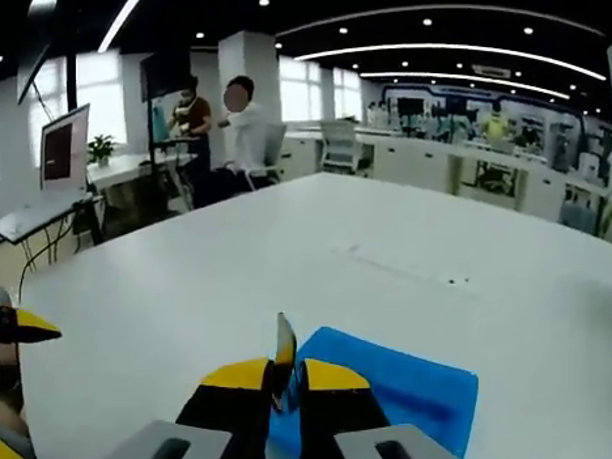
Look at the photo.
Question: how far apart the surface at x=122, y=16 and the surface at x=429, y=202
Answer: 3965 millimetres

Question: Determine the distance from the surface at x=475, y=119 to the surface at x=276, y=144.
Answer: 4152 millimetres

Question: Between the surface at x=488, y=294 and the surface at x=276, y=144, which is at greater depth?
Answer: The surface at x=276, y=144

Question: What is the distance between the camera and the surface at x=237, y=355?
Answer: 291 millimetres

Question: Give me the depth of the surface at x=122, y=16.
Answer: 2114 millimetres

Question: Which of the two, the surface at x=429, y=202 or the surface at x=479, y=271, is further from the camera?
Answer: The surface at x=429, y=202

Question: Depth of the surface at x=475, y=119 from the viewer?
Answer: 4146 millimetres

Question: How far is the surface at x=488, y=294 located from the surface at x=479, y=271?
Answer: 75 millimetres

